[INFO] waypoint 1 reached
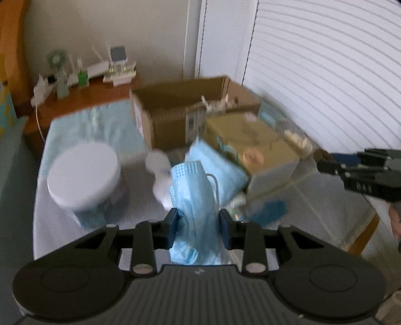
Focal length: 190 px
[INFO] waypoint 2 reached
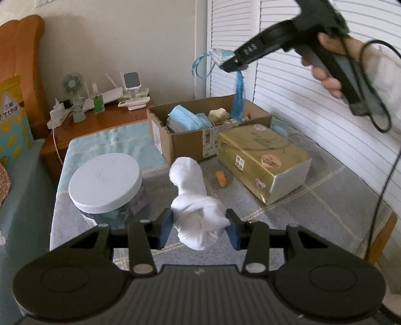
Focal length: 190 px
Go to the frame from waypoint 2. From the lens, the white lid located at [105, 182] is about 8 inches away.
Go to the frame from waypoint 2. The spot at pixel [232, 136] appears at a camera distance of 12 inches.
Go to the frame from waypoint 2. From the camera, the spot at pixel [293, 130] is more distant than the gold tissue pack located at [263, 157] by 7 inches.
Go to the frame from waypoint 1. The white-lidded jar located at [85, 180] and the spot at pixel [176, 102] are 11 inches apart.
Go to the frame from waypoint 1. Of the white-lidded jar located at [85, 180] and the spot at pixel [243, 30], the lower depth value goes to the white-lidded jar located at [85, 180].
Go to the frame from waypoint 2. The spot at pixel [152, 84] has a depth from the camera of 37 inches.
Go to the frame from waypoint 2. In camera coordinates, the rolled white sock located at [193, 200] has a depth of 6 inches.
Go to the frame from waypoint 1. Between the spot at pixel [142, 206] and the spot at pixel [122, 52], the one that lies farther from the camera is the spot at pixel [122, 52].
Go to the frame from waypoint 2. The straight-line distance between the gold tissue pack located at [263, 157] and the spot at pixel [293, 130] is 10 inches.
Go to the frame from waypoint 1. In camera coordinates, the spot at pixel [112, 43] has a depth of 28 inches.
